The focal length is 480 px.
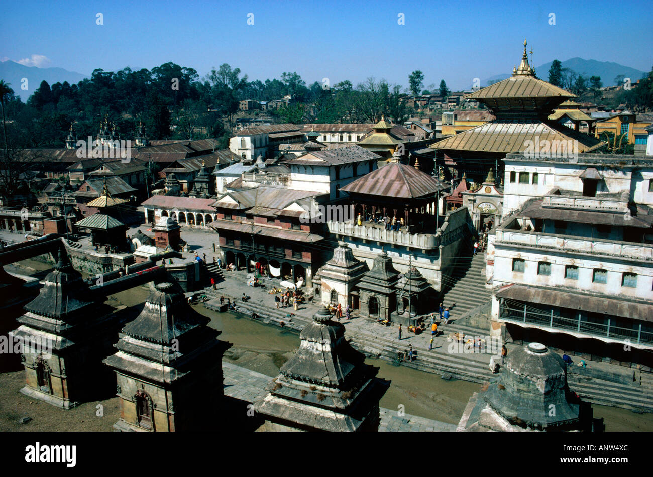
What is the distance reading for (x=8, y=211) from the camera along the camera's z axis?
196 feet

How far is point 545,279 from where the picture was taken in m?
27.2

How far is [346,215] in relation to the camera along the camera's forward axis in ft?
137

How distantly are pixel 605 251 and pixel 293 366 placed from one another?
22299 mm

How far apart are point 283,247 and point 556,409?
30734mm

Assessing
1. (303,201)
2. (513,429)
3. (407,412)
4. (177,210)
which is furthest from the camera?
(177,210)

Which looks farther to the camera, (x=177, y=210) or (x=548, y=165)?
(x=177, y=210)

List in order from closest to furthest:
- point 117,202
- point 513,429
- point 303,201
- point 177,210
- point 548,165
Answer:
point 513,429 < point 548,165 < point 303,201 < point 117,202 < point 177,210

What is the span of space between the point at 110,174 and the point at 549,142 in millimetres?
55436

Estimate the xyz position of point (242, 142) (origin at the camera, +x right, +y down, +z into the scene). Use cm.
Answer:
(-1341, -1543, 7625)

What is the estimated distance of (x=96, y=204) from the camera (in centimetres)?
4850

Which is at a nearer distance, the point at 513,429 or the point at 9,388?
the point at 513,429

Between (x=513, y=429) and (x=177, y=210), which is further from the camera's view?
(x=177, y=210)

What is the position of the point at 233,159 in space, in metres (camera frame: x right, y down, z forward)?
(-14.50, -12.38, 74.38)

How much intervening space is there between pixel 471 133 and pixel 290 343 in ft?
81.0

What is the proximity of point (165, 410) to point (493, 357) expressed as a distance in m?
20.0

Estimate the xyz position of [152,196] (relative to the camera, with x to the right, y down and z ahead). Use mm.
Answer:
(-22824, -5582, 62531)

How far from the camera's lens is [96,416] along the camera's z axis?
44.7 ft

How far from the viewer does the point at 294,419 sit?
9.32 metres

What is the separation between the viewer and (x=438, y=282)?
33938 millimetres

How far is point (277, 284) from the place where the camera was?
40.2m

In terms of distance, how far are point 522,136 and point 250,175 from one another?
26.8 m

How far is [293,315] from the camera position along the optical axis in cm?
3472
